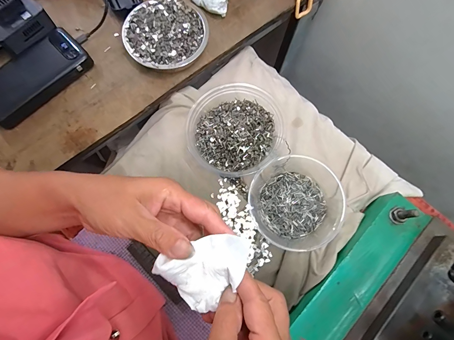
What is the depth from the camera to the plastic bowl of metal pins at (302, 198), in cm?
37.5
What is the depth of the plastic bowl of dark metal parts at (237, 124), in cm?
38.8
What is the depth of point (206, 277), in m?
0.200
